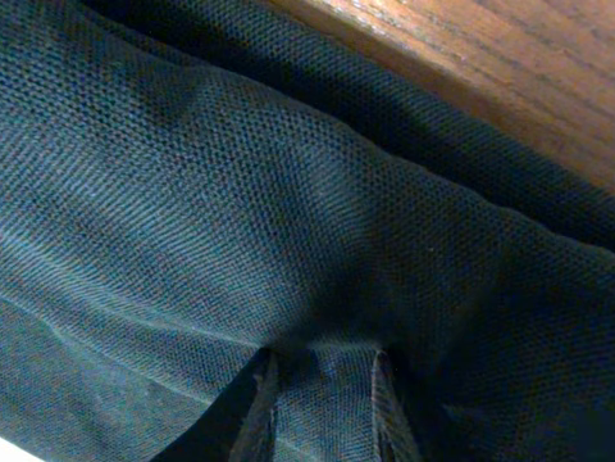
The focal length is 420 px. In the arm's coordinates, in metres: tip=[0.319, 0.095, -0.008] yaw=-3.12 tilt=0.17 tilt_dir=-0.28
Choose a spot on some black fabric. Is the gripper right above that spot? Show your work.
Black fabric: pixel (186, 216)
Spot straight below the gripper: (325, 382)
Gap right in the picture ≈ -0.025 m
Gap up in the picture ≈ 0.041 m
Picture right, in the arm's axes = (cos(yaw), sin(yaw)) = (cos(-3.12), sin(-3.12)) = (-1.000, -0.022)
Picture up, in the arm's axes = (-sin(yaw), cos(yaw)) = (0.022, -1.000)
Move = gap right × picture right + gap up × picture up = -0.025 × (-1.000, -0.022) + 0.041 × (0.022, -1.000) = (0.026, -0.040) m
New position = tip + move = (0.319, 0.095) + (0.026, -0.040) = (0.345, 0.055) m
Length of the move = √(0.026² + (-0.040)²) = 0.048 m
Lined up (within 0.02 m)? 0.048 ≥ 0.02, so no
